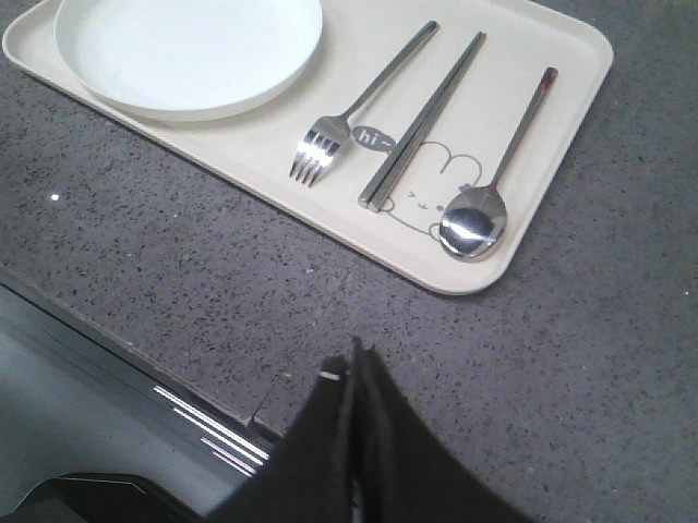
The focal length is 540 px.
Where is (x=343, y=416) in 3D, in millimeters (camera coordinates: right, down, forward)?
(0, 27, 87)

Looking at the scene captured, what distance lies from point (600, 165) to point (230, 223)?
0.796 feet

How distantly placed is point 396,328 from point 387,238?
57 mm

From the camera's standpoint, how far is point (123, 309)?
291 mm

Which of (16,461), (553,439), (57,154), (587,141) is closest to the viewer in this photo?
(553,439)

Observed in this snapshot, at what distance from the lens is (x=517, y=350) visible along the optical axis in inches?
11.39

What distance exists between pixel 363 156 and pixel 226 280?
12.1 cm

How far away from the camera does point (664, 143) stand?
37.0cm

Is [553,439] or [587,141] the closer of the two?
[553,439]

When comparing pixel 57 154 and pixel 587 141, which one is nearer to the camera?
pixel 57 154

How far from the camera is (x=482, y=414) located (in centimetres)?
27.2

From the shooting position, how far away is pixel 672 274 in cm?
31.7

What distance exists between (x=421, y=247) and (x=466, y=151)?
3.25 inches

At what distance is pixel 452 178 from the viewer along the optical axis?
345 millimetres

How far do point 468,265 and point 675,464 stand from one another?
14.0 centimetres

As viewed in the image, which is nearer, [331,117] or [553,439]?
[553,439]

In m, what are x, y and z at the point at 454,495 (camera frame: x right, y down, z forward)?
(0.013, 0.030, 0.066)

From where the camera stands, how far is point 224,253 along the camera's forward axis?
31.0 cm

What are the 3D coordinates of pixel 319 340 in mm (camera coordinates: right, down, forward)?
(-14, 49, 287)

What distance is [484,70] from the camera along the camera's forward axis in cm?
39.6

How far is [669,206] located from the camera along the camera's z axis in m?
0.342

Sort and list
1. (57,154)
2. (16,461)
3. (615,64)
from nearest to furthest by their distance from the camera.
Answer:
(57,154) < (615,64) < (16,461)

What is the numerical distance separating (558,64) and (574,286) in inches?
7.27
